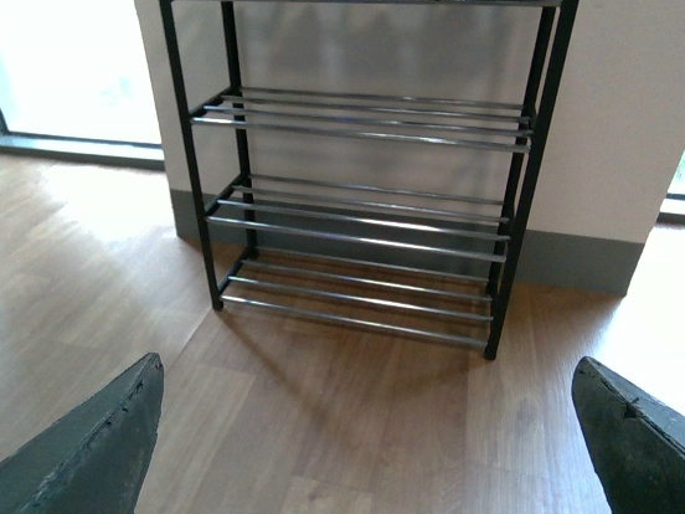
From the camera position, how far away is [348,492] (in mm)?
633

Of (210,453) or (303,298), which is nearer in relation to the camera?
(210,453)

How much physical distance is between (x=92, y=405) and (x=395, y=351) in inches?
31.19

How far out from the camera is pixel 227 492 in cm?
63.2

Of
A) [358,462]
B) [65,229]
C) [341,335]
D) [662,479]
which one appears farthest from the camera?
[65,229]

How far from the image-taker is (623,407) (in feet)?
0.277

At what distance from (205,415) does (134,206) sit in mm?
763

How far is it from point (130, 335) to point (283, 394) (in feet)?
1.032

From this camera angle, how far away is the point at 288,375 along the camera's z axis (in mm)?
798

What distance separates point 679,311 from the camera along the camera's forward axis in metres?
0.929

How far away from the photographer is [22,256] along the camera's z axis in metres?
1.086

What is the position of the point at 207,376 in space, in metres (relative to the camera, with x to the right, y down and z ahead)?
(-0.218, 0.194, 0.792)

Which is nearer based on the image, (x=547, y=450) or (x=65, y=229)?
(x=547, y=450)

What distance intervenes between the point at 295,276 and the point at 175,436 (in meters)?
0.417

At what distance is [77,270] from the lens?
1047mm

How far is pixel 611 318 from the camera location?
36.17 inches

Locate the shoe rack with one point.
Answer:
(360, 210)

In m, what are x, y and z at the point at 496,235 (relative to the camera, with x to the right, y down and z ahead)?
(0.274, -0.038, 0.885)
